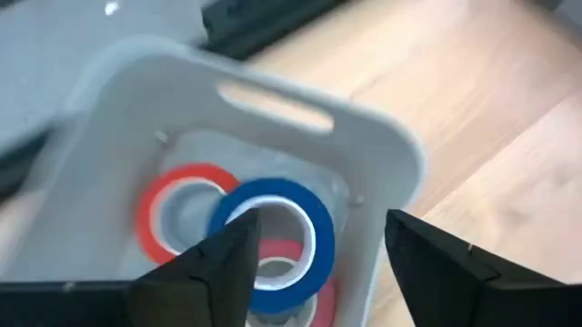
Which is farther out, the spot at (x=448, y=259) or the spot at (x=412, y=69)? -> the spot at (x=412, y=69)
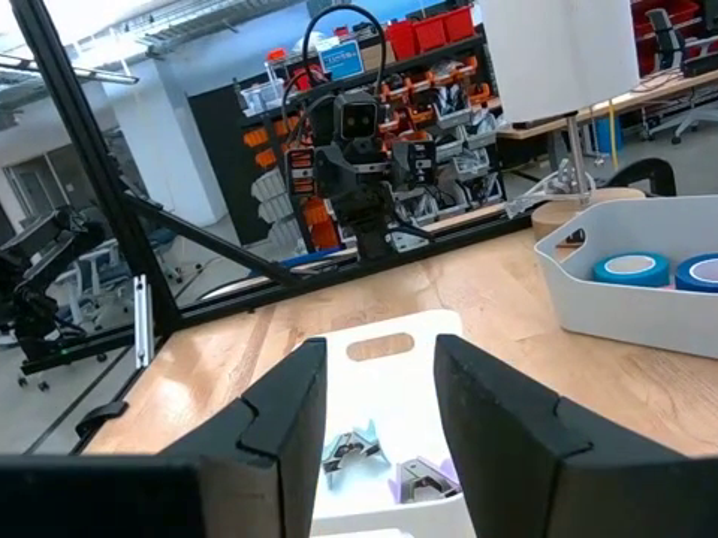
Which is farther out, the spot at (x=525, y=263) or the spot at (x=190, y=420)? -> the spot at (x=525, y=263)
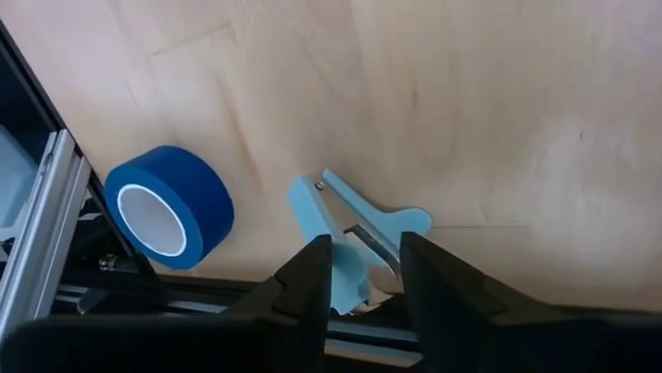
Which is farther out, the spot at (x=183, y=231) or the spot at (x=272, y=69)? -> the spot at (x=183, y=231)
